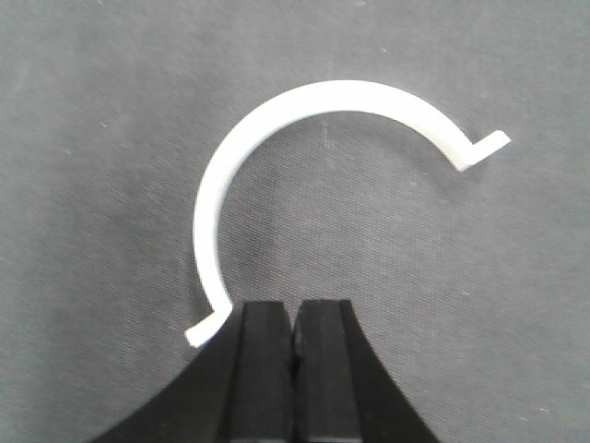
Could you work out the distance between the point at (191, 410) and the point at (415, 27)? In inches, please. Format: JSON
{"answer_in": 11.2}
Distance from the point at (33, 62) to the point at (408, 163)? In inches, please. Format: JSON
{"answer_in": 9.6}
If I drew a straight line from the point at (95, 81) to the point at (419, 255), how long would it be? In inches, please. Format: JSON
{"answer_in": 8.8}
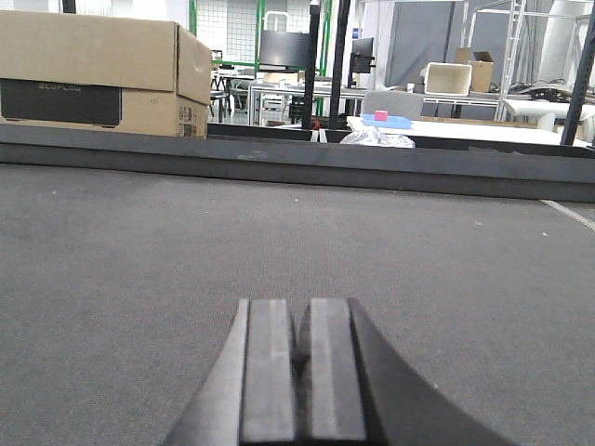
Could you work out the distance between the point at (233, 256) and the point at (412, 389)? In inches, please. Format: JSON
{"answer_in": 19.8}
Distance from the point at (216, 386) to the point at (315, 373)? In inches, please. Format: JSON
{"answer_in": 0.7}
If I drew a straight line from the point at (76, 191) to the point at (257, 182), how long would it be? In inches, please. Format: JSON
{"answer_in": 12.8}
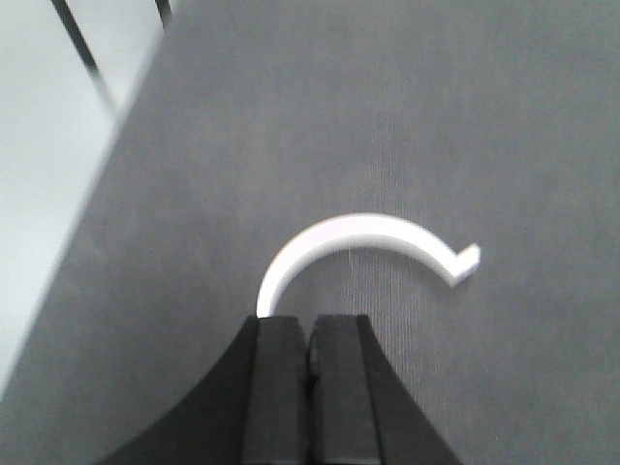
Could you work out the distance between the point at (33, 383) and the point at (287, 236)? In inches, please. Format: JSON
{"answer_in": 8.6}
Distance from the point at (159, 345) to the point at (213, 48)? In inches, please. Format: JSON
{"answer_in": 13.8}
If I drew a straight line from the point at (298, 252) to the point at (41, 160), how long would it be? In inches, please. Format: JSON
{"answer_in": 44.9}
